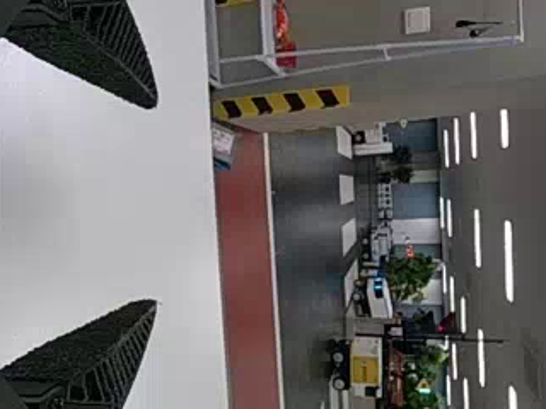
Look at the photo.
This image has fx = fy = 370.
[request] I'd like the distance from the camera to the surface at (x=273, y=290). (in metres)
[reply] ~3.18 m
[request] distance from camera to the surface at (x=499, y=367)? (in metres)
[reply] ~6.14 m
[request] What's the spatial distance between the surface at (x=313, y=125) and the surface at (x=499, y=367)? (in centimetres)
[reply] ~617 cm
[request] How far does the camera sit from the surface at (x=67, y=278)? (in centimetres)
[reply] ~27 cm
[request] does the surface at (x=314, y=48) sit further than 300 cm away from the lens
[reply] nope
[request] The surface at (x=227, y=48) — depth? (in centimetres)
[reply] ~212 cm
